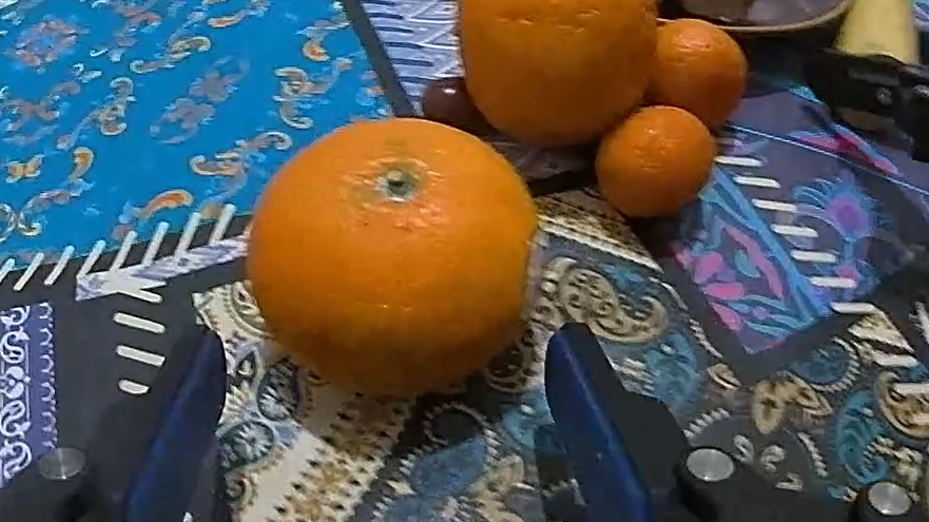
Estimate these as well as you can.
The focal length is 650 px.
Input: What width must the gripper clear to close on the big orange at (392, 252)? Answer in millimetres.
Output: 56 millimetres
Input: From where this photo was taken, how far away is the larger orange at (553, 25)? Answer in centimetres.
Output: 15.1 centimetres
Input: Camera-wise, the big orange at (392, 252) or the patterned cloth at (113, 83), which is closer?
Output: the big orange
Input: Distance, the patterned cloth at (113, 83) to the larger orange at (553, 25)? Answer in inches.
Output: 6.3 inches
